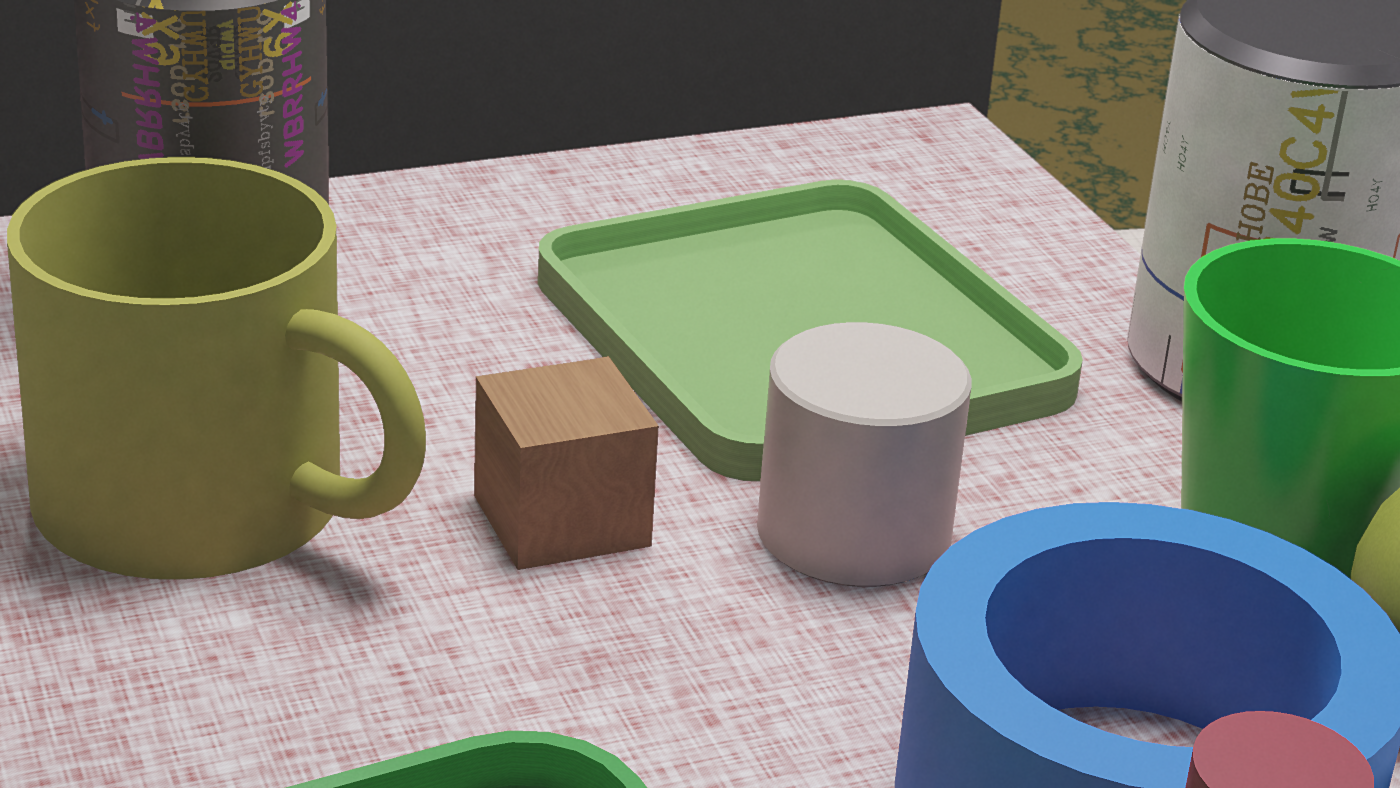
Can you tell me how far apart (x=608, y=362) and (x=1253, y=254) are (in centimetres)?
16.7

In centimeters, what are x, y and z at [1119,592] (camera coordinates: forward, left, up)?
(59.4, -9.7, -4.6)

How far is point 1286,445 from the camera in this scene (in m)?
0.619

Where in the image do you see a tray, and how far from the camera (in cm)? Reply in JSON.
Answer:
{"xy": [779, 280], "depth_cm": 78.1}

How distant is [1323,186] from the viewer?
2.254 feet

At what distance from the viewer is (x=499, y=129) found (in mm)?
1068

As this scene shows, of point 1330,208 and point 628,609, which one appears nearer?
point 628,609

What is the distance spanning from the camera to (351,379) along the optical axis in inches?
28.41

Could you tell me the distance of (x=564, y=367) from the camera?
2.173 ft

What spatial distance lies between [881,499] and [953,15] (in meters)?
0.498

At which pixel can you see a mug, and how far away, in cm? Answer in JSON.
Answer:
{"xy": [192, 382], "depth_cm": 60.7}

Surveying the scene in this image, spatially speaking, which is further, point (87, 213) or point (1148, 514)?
point (87, 213)

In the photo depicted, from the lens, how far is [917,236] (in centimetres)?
79.8

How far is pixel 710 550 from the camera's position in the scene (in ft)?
2.161

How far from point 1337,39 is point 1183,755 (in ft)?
0.816

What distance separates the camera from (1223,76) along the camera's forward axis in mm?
686

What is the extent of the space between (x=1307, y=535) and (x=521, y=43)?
505 millimetres

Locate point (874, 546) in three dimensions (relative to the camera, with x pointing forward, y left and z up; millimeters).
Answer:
(641, -43, -38)

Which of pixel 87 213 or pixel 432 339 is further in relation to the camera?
pixel 432 339
